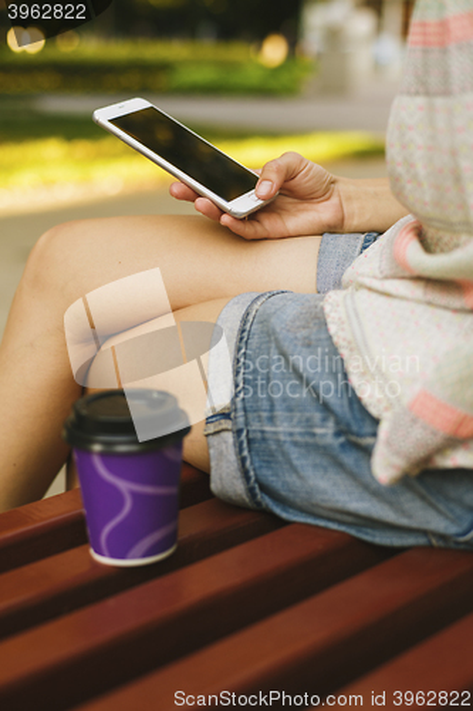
Question: How much distance separates the camera from the purple coffee cup at (128, 472)?
(1) 65 cm (2) 44 cm (3) 94 cm
Answer: 1

Question: How much distance separates the camera from the white smartphone at (183, 155)?
(1) 189 cm (2) 88 cm (3) 41 cm
Answer: 2

Question: How much distance separates the camera from point (252, 606)?
(1) 66 cm (2) 105 cm
Answer: 1

Question: How much distance separates the camera from point (134, 478)?
(1) 34 cm (2) 65 cm
Answer: 2

Question: How much distance separates the camera from point (111, 270)?
(1) 82 cm (2) 130 cm
Answer: 1

Question: How much distance separates the camera from point (85, 444)?
(1) 64 cm (2) 33 cm
Answer: 1

Question: How far are point (111, 270) and the purple coffee cup at (128, 472) from each other?
(1) 13 cm (2) 21 cm
Answer: 2

Question: Between the white smartphone at (183, 155) and point (252, 606), what's the distance?
(1) 89 cm (2) 37 cm (3) 58 cm
Answer: 2

